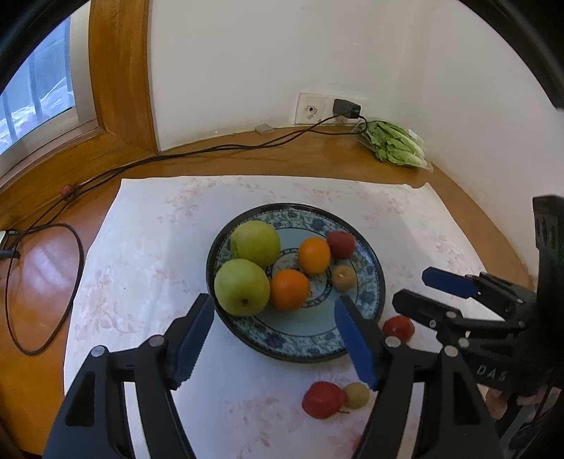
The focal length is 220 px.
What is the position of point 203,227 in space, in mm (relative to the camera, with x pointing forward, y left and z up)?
(238, 81, 16)

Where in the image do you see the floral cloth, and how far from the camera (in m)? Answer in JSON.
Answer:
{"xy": [148, 254], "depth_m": 0.203}

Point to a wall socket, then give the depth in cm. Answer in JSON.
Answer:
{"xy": [310, 109], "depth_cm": 47.0}

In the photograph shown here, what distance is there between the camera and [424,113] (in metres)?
0.497

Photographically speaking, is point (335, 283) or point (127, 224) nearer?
point (335, 283)

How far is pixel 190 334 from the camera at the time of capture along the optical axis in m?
0.079

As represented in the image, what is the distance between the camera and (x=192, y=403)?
0.408 feet

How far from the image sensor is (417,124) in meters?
0.539

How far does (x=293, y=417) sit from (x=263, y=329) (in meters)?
0.079

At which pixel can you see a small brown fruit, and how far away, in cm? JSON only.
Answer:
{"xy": [356, 395], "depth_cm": 12.8}

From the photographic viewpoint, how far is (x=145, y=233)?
0.723 feet

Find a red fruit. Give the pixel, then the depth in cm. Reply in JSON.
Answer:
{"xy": [340, 244], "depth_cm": 21.1}

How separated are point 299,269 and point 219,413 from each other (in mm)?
153

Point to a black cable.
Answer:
[200,153]

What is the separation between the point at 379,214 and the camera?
0.983ft

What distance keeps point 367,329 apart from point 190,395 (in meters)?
0.141

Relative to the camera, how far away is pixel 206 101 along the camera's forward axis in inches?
13.23

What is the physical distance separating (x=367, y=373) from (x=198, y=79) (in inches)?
17.47

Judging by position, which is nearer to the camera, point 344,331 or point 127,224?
point 344,331

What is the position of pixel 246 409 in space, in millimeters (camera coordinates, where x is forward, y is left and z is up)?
(129, 22, -128)

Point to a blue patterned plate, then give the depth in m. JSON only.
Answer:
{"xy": [300, 353], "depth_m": 0.153}

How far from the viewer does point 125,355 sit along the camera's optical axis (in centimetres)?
6.4
